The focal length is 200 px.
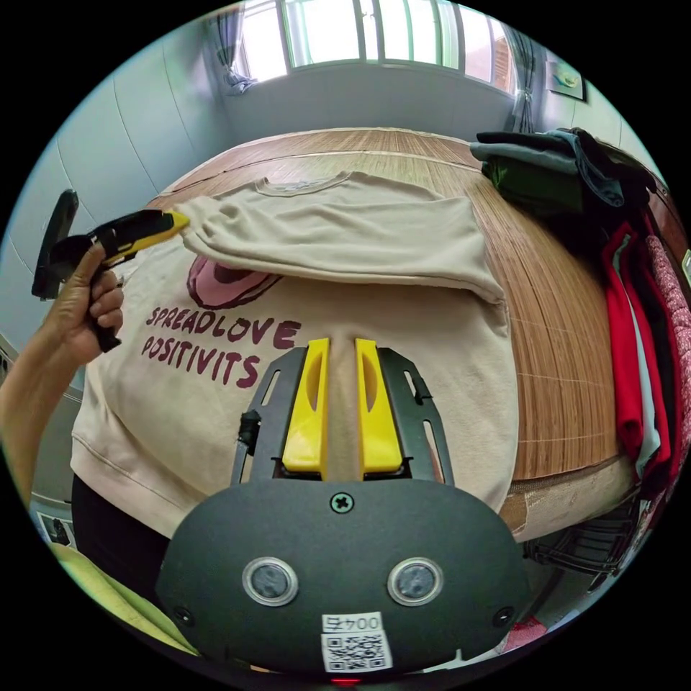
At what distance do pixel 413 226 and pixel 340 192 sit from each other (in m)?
0.148

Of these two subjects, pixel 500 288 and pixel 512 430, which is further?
pixel 500 288

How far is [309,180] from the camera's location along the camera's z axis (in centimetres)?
31.5

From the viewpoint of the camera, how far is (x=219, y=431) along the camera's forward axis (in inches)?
5.21

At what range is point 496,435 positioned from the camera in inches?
4.46

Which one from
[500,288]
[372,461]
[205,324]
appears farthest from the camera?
[205,324]

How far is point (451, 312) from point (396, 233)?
12.6 centimetres

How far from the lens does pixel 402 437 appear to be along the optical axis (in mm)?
68

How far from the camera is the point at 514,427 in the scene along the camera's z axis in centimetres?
11.3

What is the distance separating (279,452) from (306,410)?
20 mm

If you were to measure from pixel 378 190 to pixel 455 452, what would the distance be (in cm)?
37.4

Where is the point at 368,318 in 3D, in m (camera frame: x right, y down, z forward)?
(0.018, -0.027, 0.168)

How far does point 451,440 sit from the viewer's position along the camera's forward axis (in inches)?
4.67

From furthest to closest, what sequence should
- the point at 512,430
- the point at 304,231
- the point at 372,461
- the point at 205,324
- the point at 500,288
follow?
the point at 304,231, the point at 205,324, the point at 500,288, the point at 512,430, the point at 372,461

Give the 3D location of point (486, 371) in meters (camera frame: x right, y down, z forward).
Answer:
(0.111, 0.016, 0.136)

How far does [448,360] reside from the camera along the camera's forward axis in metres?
0.145

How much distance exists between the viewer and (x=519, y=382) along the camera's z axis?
0.137 meters

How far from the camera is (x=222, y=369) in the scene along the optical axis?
0.154 m

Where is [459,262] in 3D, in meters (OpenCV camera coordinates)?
(0.110, -0.085, 0.165)

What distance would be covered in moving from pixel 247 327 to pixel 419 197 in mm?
322

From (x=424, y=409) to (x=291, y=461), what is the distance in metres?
0.055

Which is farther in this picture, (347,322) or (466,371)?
(347,322)

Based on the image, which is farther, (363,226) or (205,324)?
(363,226)
